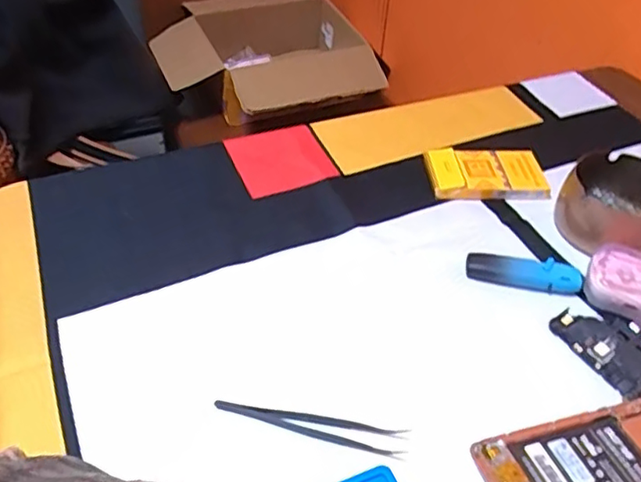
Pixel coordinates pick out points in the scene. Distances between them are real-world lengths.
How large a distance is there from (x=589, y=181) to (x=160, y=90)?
31.52 inches

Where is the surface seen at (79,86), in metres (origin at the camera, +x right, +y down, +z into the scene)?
(-0.404, -0.258, 0.997)

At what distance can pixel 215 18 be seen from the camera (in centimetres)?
117.7

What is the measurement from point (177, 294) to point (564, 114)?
0.445 metres

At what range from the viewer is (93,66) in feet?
3.298

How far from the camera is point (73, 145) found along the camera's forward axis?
1.013 m

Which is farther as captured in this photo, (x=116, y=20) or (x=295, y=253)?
(x=116, y=20)

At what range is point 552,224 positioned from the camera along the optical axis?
1.696 ft

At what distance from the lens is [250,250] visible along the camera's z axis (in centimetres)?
46.1

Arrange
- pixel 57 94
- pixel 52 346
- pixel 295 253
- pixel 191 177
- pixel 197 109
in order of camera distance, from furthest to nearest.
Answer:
pixel 197 109, pixel 57 94, pixel 191 177, pixel 295 253, pixel 52 346

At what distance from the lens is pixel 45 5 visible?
894 millimetres

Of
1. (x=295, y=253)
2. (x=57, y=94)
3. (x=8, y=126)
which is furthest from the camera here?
(x=57, y=94)

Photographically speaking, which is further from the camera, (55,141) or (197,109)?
(197,109)

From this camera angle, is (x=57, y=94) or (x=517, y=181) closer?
(x=517, y=181)

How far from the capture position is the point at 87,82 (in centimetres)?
100.6

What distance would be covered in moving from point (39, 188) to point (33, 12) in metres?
0.504

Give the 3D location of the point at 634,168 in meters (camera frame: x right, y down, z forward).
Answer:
(0.267, -0.062, 0.507)

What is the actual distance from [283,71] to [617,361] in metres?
0.786

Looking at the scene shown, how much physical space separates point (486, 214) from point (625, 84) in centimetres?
33.0

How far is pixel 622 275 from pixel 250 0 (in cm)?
105.2

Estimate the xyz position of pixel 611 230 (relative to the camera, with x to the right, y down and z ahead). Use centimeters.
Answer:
(22.7, -0.8, 46.5)

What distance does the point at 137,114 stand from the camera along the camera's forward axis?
1.079 metres

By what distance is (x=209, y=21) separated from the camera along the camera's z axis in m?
1.182
